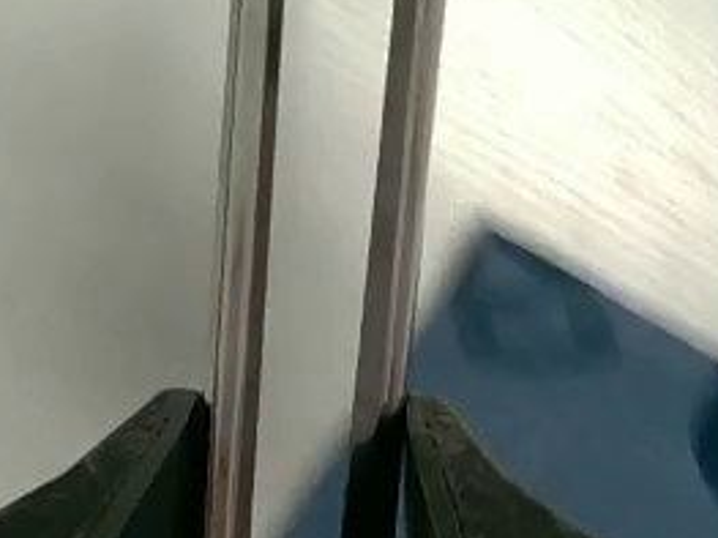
The distance between the camera and pixel (126, 356) comes out to 29.9 cm.
The straight-line distance between pixel (686, 421) and pixel (484, 88) is 10.8 cm.
By my estimate, pixel (610, 462) is 30.1 cm from the camera.
The distance from pixel (610, 462) to pixel (107, 167) is 16.1 cm.
Looking through the camera, pixel (342, 244) is about 29.5 cm away.
